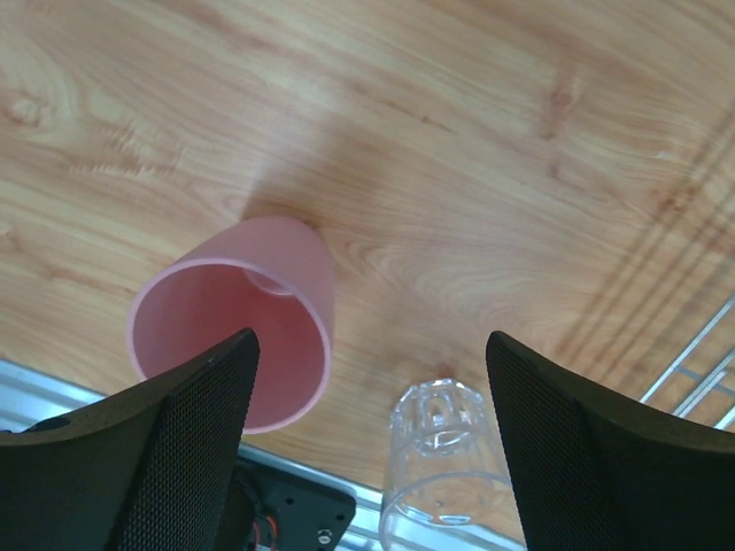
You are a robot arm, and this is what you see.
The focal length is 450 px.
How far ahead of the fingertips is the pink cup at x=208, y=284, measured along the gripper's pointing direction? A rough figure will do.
6 centimeters or so.
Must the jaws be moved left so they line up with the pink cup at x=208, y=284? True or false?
True.
